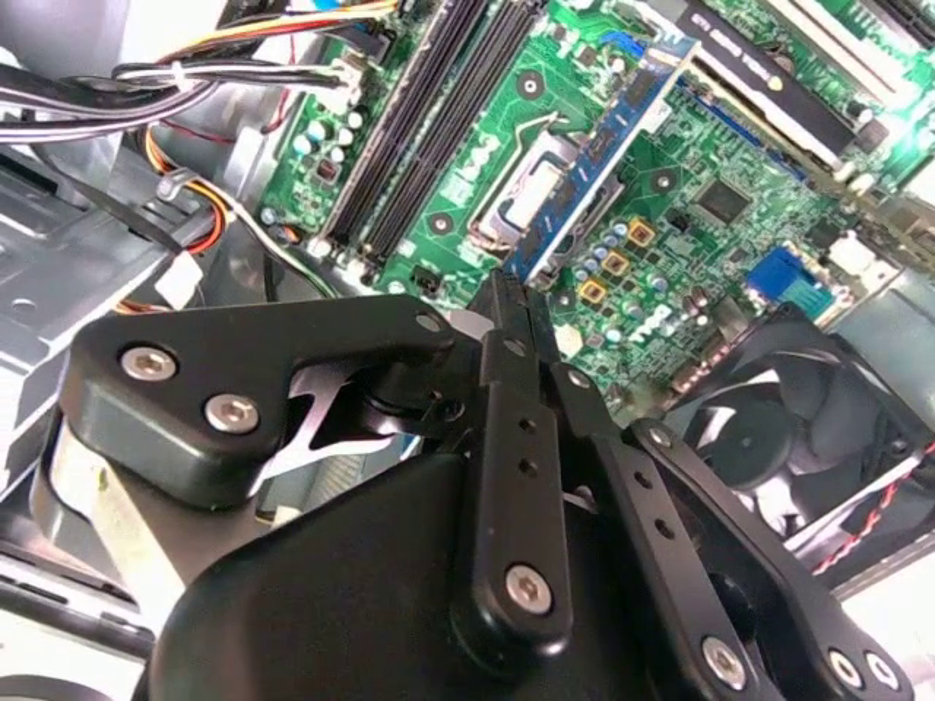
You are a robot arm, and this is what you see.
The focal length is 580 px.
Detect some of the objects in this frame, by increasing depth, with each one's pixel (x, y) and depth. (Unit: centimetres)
1. colored wire bundle: [874, 517]; 16.9 cm
2. colored wire bundle: [139, 95]; 20.7 cm
3. black cooling fan: [794, 421]; 21.1 cm
4. colored wire bundle: [127, 307]; 24.3 cm
5. green motherboard: [715, 213]; 27.0 cm
6. colored wire bundle: [230, 208]; 27.2 cm

